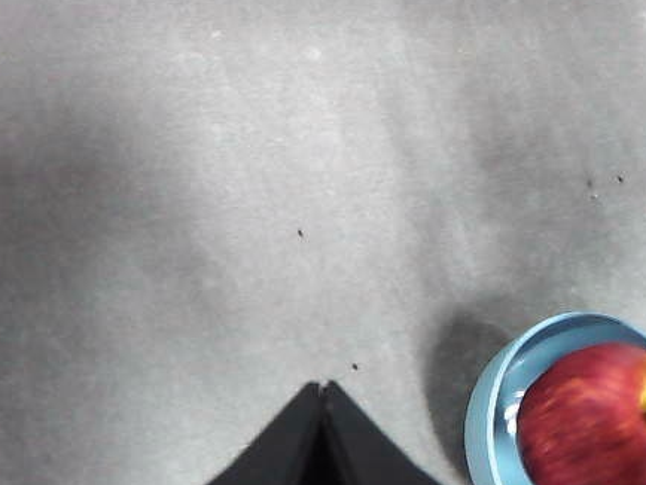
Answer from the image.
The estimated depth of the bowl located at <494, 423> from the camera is 32.5 centimetres.
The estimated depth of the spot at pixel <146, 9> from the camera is 35.1 centimetres.
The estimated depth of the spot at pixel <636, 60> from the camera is 45.8 centimetres.
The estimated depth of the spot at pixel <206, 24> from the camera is 36.0 centimetres.
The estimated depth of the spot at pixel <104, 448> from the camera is 28.6 centimetres.
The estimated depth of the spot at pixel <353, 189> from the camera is 36.1 centimetres.
